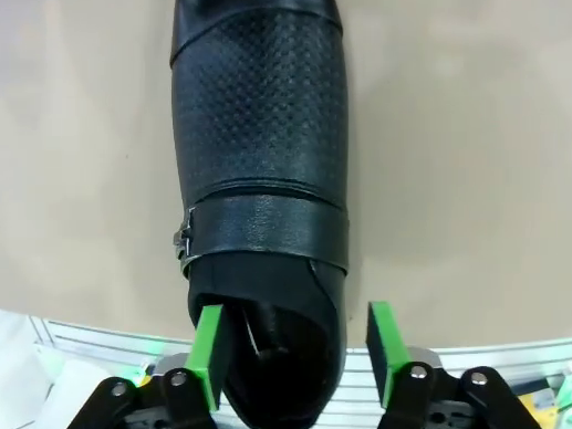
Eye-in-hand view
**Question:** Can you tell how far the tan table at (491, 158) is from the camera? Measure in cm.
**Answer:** It's about 20.1 centimeters away.

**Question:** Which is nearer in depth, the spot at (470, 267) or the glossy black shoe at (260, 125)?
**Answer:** The glossy black shoe at (260, 125).

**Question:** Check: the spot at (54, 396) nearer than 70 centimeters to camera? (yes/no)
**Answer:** Yes

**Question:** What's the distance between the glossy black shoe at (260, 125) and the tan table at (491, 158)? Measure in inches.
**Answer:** About 5.2 inches.

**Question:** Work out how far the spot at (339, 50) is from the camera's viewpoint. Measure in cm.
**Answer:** Close to 16.2 centimeters.

